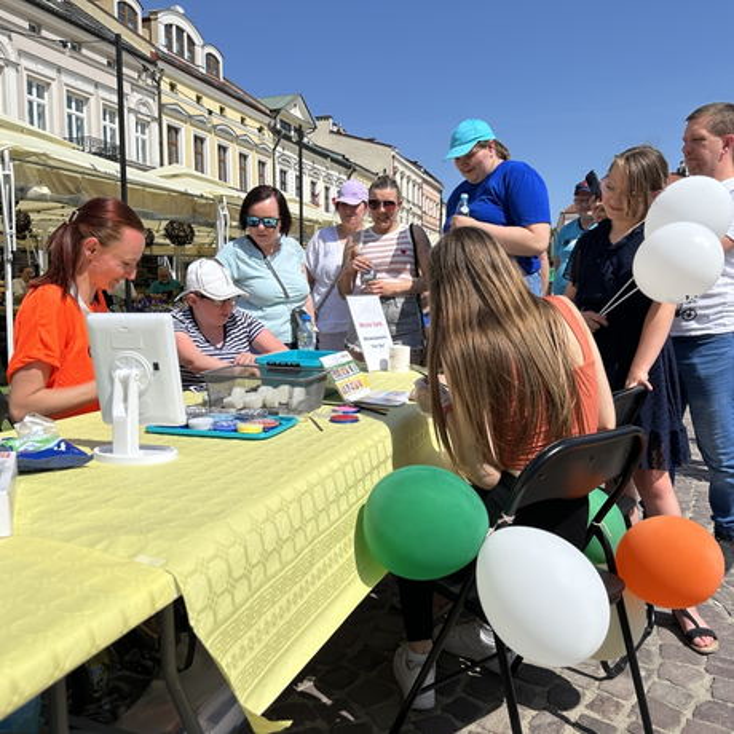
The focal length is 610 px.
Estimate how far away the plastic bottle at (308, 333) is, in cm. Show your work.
Opposite edges: (305, 311), (304, 349)
Actual size ≈ 18.8 cm
Apparent size = √((305 − 304)² + (349 − 311)²) = 38 px
Depth = focal length × actual size ÷ apparent size = 610 × 18.8 ÷ 38 = 301.8 cm
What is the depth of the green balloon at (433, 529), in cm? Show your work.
Opposite edges: (362, 522), (488, 522)
Actual size ≈ 28.1 cm
Apparent size = 488 − 362 = 126 px
Depth = focal length × actual size ÷ apparent size = 610 × 28.1 ÷ 126 = 136.0 cm
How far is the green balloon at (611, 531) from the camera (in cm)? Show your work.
Opposite edges: (600, 488), (595, 565)
Actual size ≈ 23.0 cm
Apparent size = √((600 − 595)² + (565 − 488)²) = 77 px
Depth = focal length × actual size ÷ apparent size = 610 × 23.0 ÷ 77 = 182.2 cm
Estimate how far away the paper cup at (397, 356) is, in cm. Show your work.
Opposite edges: (399, 344), (399, 372)
Actual size ≈ 13.2 cm
Apparent size = 372 − 344 = 28 px
Depth = focal length × actual size ÷ apparent size = 610 × 13.2 ÷ 28 = 287.6 cm
